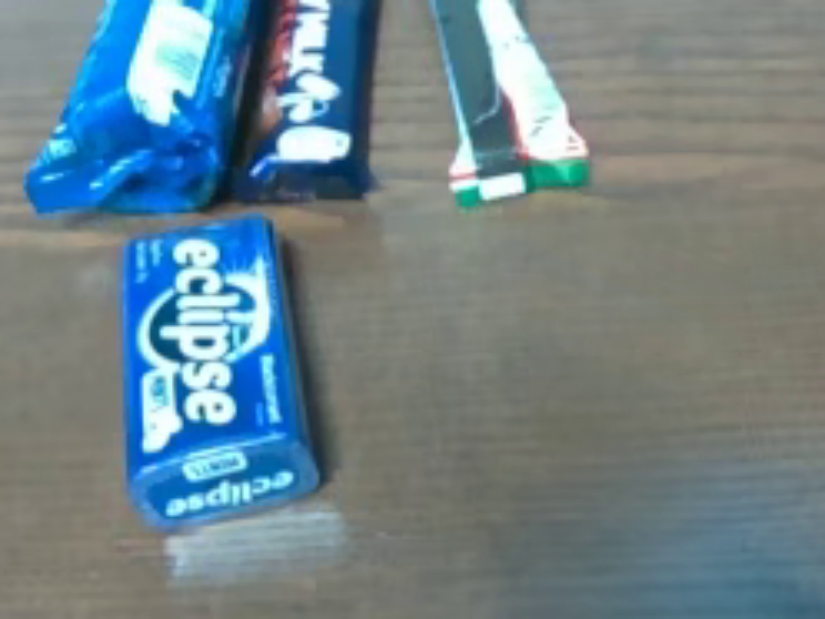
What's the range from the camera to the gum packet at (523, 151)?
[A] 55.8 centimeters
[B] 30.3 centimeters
[B] 30.3 centimeters
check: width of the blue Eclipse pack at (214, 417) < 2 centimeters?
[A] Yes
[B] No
[B] No
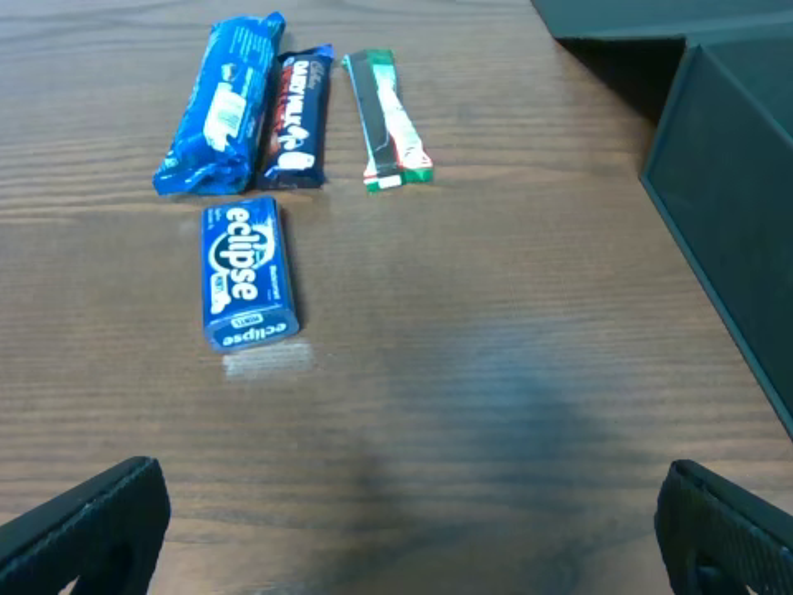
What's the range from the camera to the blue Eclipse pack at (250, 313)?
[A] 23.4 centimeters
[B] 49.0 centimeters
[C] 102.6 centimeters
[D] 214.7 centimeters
[A] 23.4 centimeters
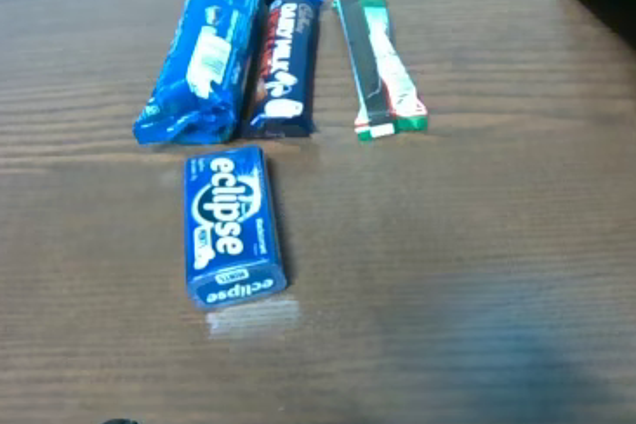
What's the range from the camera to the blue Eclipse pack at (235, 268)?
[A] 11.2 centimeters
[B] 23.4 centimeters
[B] 23.4 centimeters
